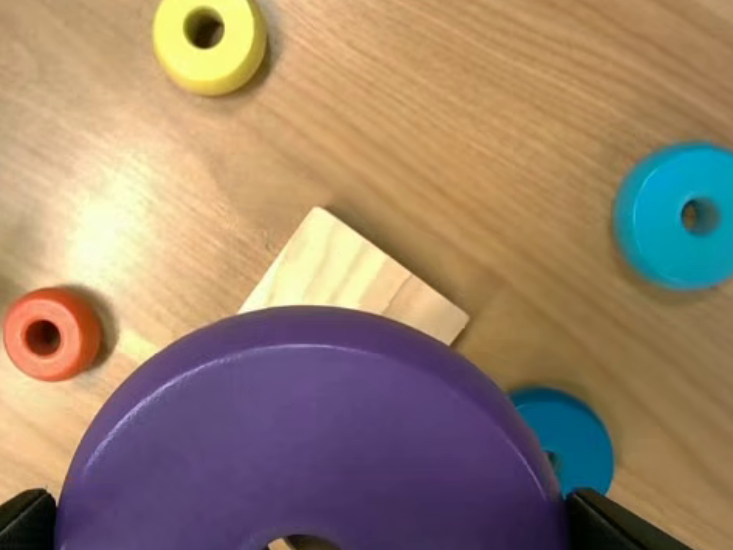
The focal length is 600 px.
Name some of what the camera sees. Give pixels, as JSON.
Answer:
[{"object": "light blue ring", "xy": [691, 217]}, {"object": "dark blue ring", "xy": [564, 440]}, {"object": "purple ring", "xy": [185, 445]}]

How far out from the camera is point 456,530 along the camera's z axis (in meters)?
0.08

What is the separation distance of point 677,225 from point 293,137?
0.17 metres

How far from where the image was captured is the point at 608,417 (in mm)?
295

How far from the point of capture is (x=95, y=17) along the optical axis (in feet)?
0.88

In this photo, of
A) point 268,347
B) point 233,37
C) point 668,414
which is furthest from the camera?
point 668,414

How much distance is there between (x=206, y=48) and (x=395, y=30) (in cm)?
8.4

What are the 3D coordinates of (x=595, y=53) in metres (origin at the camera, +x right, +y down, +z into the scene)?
(0.100, -0.098, 0.280)

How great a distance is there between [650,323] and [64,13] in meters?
0.31

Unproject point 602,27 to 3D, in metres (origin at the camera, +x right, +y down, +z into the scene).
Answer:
(0.103, -0.109, 0.279)

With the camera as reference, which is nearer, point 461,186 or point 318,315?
point 318,315

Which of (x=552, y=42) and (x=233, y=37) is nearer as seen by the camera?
(x=233, y=37)

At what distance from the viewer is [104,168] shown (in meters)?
0.27

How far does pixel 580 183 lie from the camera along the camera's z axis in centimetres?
28.5

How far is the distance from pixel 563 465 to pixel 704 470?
3.09 inches

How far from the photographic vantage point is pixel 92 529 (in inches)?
3.09

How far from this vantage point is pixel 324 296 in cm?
26.5

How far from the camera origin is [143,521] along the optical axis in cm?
7.9
